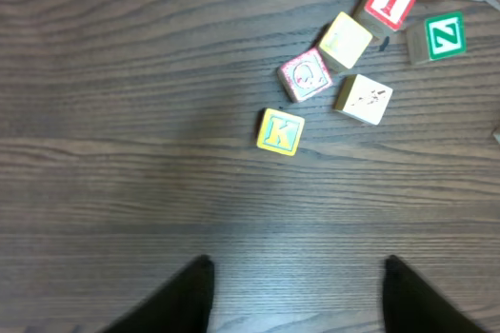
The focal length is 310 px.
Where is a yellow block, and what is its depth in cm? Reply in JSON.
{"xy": [283, 125], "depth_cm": 22.7}
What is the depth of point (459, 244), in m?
0.30
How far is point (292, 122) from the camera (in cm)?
22.8
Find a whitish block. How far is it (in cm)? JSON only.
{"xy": [365, 95], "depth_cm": 23.1}
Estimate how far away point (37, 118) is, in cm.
23.4
